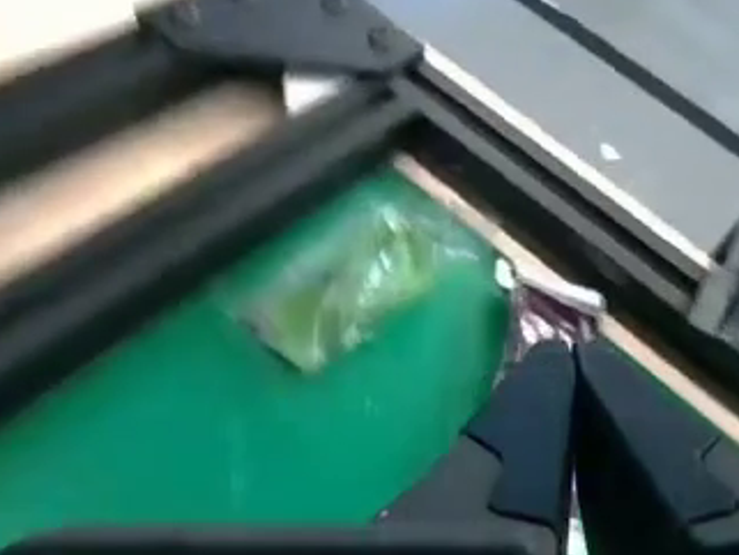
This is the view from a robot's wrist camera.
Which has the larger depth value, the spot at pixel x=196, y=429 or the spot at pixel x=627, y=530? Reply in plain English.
The spot at pixel x=196, y=429 is deeper.
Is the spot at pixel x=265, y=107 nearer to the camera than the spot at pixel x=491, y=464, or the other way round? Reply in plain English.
Going with the spot at pixel x=491, y=464.
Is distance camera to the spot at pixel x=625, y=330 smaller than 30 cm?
yes
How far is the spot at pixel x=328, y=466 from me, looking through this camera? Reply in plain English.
About 17.8 cm.
